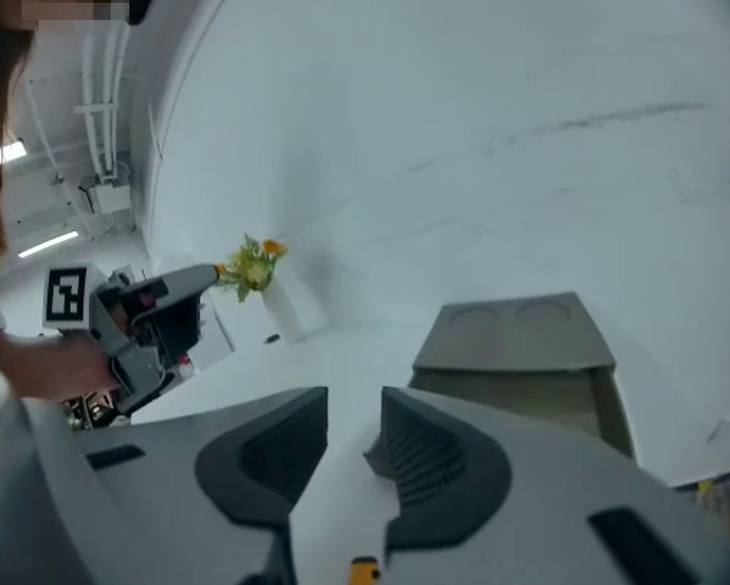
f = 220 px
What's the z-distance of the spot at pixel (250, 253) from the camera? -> Around 43.4 centimeters.
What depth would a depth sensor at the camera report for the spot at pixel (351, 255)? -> Around 43.0 centimeters.
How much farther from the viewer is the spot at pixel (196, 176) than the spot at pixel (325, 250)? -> Around 18.7 centimeters.
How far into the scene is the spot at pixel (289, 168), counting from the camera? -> Around 40.7 centimeters.
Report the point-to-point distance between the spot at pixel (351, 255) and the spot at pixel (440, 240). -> Around 17.9 centimeters.
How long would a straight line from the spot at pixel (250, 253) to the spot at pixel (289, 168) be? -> Around 20.3 centimeters.
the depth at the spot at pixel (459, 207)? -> Around 28.7 centimeters.
